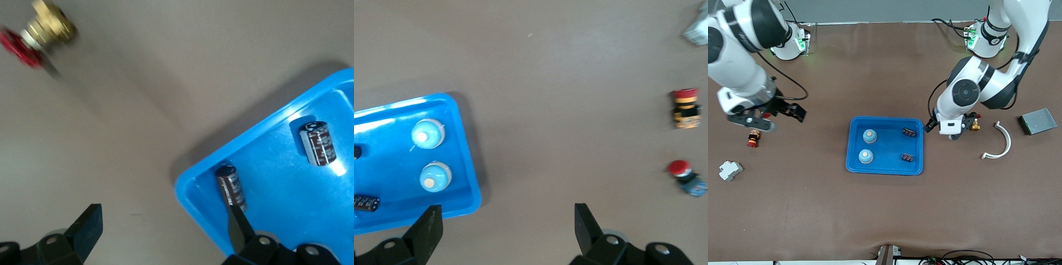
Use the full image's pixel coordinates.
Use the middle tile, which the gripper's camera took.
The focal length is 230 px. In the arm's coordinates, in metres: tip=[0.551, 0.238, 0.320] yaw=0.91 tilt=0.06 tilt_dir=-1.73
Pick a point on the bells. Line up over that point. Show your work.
Bells: pixel (427, 133)
Where the gripper would land: (524, 132)
Gap right in the image ≈ -0.191 m
Gap up in the image ≈ 0.006 m
Image right, in the arm's axes = (cos(yaw), sin(yaw)) = (cos(0.91), sin(0.91)) = (0.614, 0.790)
Image up, in the arm's axes = (-sin(yaw), cos(yaw)) = (-0.790, 0.614)
Move = gap right · image right + gap up · image up = -0.191 · (0.614, 0.790) + 0.006 · (-0.790, 0.614) = (-0.122, -0.147) m
New position = tip + move = (0.551, 0.238) + (-0.122, -0.147) = (0.429, 0.091) m
Length of the move = √((-0.122)² + (-0.147)²) = 0.191 m
Lined up before moving (within 0.02 m)? 0.191 ≥ 0.02, so no
